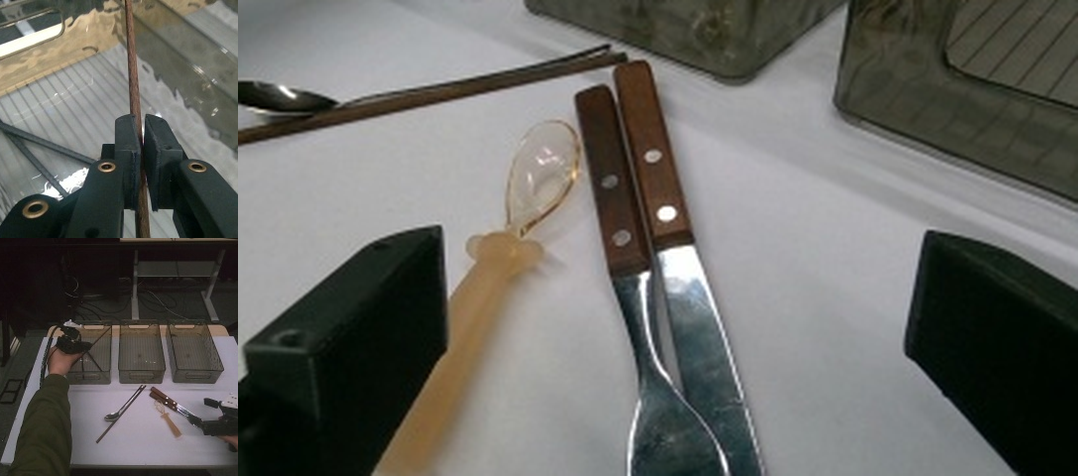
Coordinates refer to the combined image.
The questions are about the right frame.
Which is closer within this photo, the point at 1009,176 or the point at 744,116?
the point at 1009,176

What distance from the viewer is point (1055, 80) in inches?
7.78

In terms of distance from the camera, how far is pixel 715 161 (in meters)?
0.210

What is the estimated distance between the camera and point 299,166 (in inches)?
9.27

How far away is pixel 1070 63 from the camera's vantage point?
200 mm

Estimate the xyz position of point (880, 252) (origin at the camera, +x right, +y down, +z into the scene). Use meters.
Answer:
(0.066, 0.004, 0.175)

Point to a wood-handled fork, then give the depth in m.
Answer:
(629, 291), 0.169 m

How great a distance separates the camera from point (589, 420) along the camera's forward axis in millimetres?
148

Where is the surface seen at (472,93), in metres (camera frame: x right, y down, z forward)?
(-0.087, -0.068, 0.256)

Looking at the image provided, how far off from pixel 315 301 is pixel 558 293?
0.354ft

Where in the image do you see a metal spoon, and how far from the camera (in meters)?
(273, 98), 0.255 meters

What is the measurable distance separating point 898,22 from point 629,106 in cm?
9.6

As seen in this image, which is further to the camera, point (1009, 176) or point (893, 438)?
point (1009, 176)

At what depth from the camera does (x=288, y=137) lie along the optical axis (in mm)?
251

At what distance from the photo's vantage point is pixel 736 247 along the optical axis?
0.597 feet

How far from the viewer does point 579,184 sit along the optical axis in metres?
0.207

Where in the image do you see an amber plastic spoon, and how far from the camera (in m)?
(485,278), 0.170 m

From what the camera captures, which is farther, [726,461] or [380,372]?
[726,461]

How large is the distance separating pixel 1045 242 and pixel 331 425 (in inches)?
7.31
